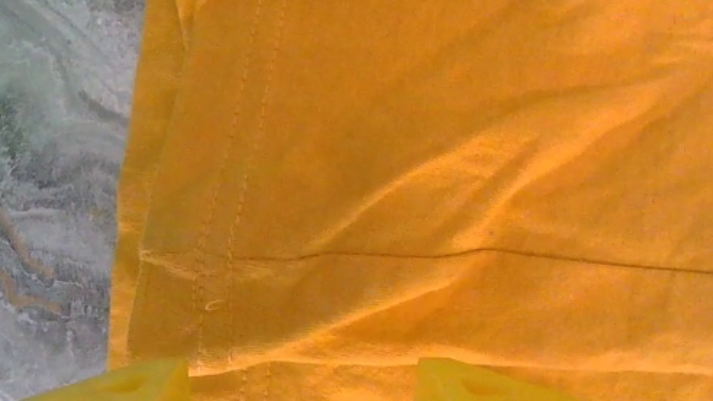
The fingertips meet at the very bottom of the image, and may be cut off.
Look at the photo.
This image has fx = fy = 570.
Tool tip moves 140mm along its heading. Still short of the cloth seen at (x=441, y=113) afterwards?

no

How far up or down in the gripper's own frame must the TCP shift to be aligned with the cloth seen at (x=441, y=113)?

up: 27mm

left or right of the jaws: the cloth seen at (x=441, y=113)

right

